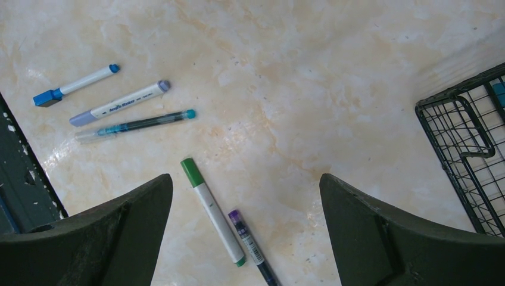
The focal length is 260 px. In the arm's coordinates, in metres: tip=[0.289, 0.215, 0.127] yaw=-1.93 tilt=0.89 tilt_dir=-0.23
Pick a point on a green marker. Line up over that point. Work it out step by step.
Green marker: at (213, 217)
Spot straight below the gripper: (264, 166)
Offset right in the image ≈ -0.051 m
Offset up in the image ≈ -0.054 m
Image right, in the arm's axes = (cos(yaw), sin(yaw)) = (cos(-1.93), sin(-1.93)) = (-0.352, -0.936)
Image up, in the arm's axes = (-sin(yaw), cos(yaw)) = (0.936, -0.352)
Move = offset right * image right + offset up * image up = -0.051 * (-0.352, -0.936) + (-0.054) * (0.936, -0.352) = (-0.033, 0.067) m
Target = tip + move = (0.289, 0.215) + (-0.033, 0.067) = (0.256, 0.282) m
Length of the move = sqrt((-0.033)^2 + 0.067^2) = 0.075 m
Lined up before the move (within 0.02 m)? 0.075 >= 0.02, so no
